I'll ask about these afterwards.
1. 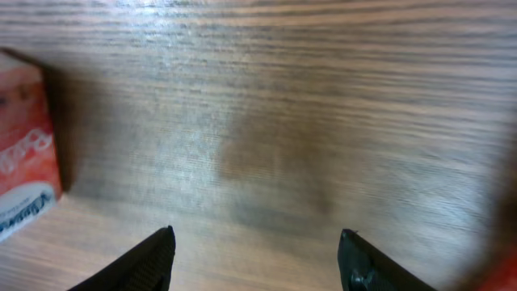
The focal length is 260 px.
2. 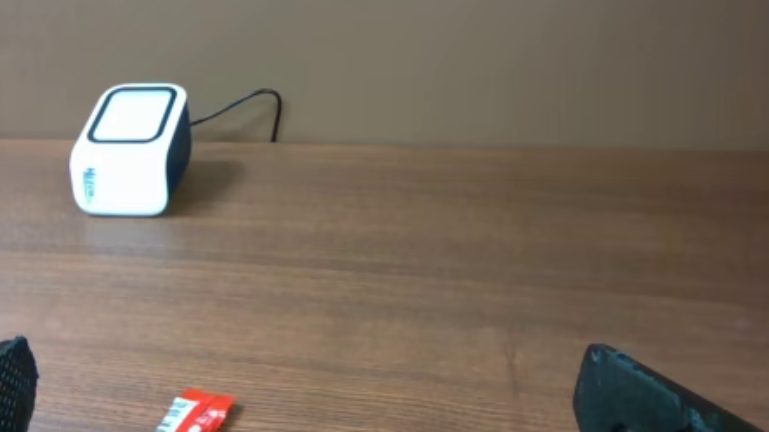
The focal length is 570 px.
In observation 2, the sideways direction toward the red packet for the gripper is left.
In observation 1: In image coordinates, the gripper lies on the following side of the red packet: right.
